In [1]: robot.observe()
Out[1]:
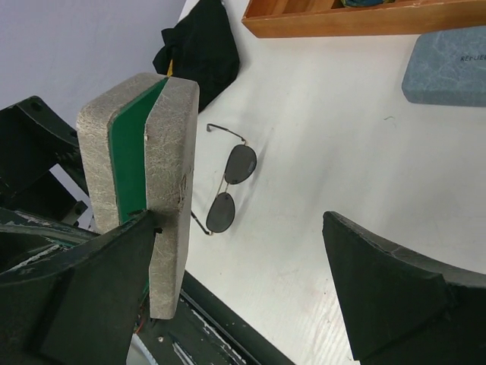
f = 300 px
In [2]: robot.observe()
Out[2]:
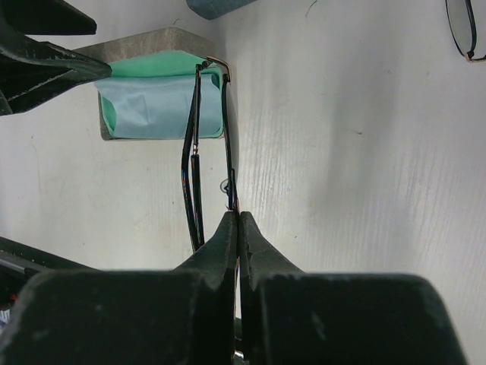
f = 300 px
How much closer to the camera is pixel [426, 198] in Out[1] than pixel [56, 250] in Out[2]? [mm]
145 mm.
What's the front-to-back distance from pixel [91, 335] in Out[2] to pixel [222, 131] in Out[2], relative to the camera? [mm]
258 mm.
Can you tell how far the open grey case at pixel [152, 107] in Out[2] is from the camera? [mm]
316 mm.
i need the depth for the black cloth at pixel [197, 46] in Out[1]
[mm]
574 mm.
